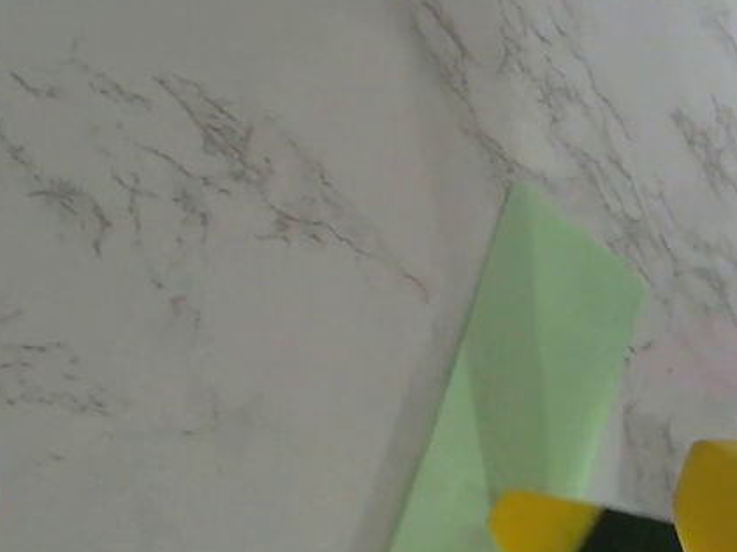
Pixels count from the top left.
Quick check: fingertips to the green sheet at pixel (551, 322), along the approach axis, how far, in m? A rough figure will do. Just the number. -> 0.19
Where does the green sheet at pixel (551, 322) sit laterally compared with the fingertips, in m? A rough figure will do. -> 0.10 to the right
